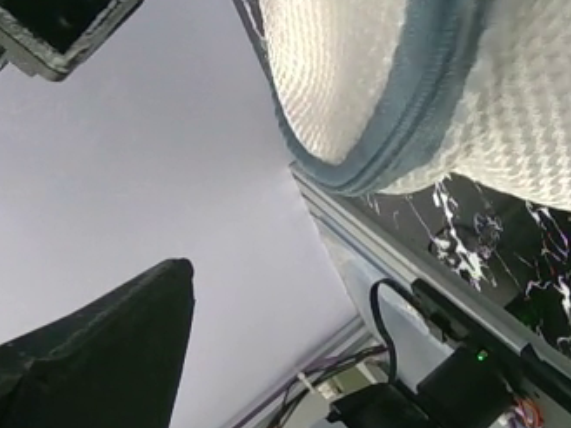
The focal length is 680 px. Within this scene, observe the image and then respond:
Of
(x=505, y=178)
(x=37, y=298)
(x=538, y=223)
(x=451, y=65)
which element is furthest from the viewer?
(x=37, y=298)

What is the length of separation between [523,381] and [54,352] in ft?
1.556

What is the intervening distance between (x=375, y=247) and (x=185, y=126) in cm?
21.4

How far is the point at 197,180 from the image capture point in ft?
2.289

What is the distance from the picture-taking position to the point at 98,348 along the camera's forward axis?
105 millimetres

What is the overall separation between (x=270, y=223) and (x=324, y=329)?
0.216 m

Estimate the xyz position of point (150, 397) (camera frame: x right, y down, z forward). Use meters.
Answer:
(-0.023, 0.032, 0.127)

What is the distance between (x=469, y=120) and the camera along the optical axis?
106 mm

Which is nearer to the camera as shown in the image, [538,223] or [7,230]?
[538,223]

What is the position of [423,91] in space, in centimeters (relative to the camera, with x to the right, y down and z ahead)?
(2.1, -1.8, 9.9)

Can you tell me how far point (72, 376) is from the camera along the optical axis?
0.320 feet

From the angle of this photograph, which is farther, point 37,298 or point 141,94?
point 37,298

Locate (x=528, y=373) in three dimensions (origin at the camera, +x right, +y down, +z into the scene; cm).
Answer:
(18.2, 12.0, 49.7)

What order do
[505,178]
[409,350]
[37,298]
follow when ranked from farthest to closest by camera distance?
[409,350] > [37,298] > [505,178]

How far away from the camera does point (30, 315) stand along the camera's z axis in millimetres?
682

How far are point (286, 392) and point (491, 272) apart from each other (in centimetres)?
51.5

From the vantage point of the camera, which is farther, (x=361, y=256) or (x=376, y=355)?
(x=376, y=355)

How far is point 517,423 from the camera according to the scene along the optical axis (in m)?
0.622

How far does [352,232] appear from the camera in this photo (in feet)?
2.291

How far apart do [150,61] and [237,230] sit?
0.733 feet

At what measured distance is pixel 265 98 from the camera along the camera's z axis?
0.684 meters

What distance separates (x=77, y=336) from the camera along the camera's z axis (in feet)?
0.344

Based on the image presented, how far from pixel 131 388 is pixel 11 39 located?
10.9 cm
